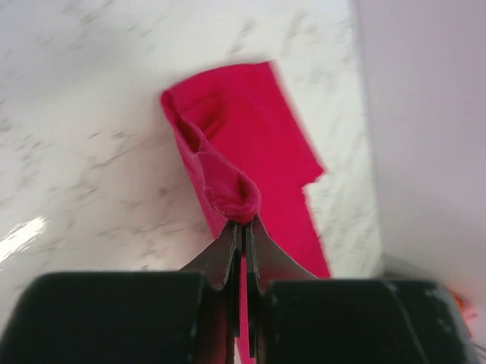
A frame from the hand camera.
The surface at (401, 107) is seventy-one millimetres above the work surface.
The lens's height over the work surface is two hundred seventy-four millimetres.
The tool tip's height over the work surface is one hundred seventy-four millimetres.
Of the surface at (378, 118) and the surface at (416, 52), the surface at (416, 52) is higher.
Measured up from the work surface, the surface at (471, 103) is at one hundred seventy-five millimetres.
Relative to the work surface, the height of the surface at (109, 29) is zero millimetres.
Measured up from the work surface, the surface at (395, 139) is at fifty-eight millimetres.
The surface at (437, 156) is one hundred thirty-two millimetres above the work surface.
